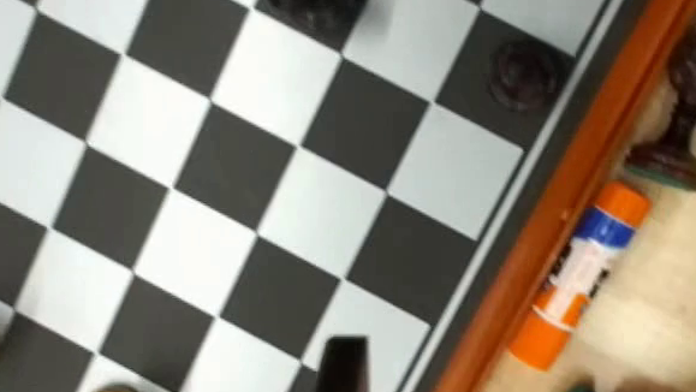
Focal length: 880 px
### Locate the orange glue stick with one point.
(580, 275)

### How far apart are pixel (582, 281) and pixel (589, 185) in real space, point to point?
approx. 37 mm

